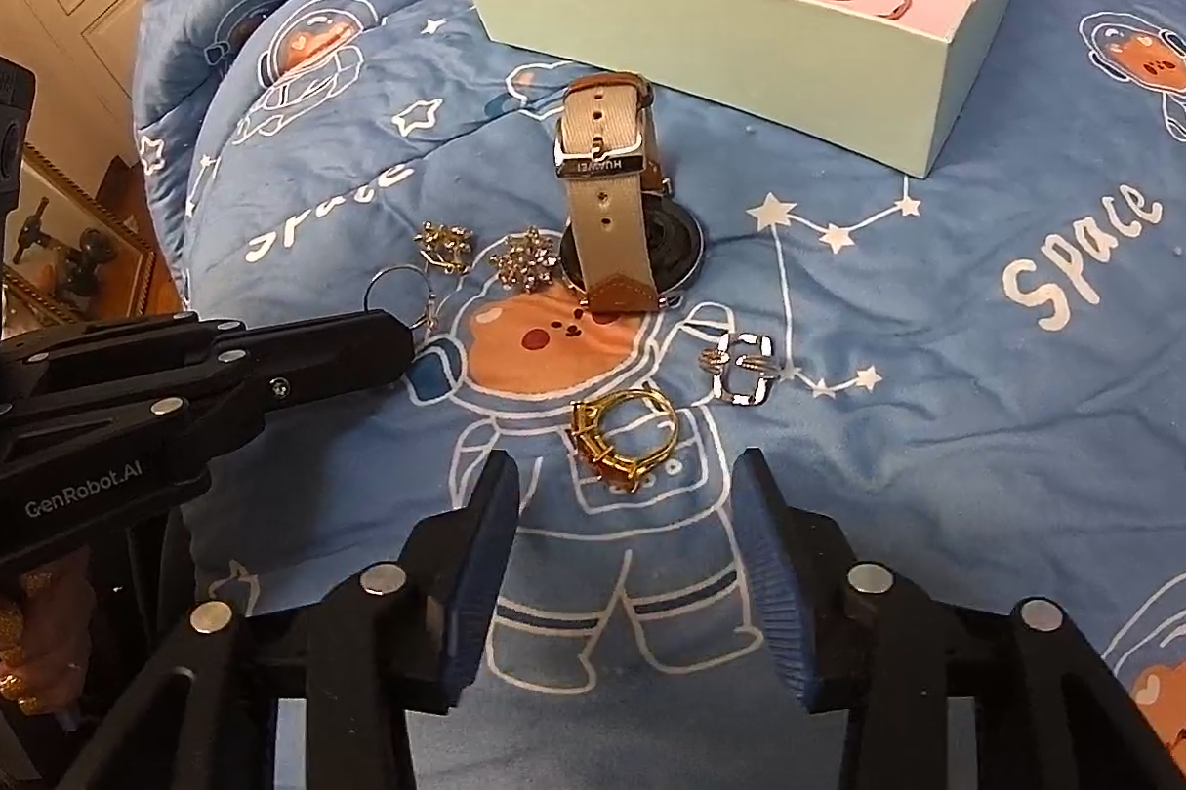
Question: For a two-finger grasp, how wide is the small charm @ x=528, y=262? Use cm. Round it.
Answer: 2 cm

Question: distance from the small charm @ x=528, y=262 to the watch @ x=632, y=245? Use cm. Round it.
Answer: 4 cm

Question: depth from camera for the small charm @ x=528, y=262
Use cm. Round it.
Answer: 17 cm

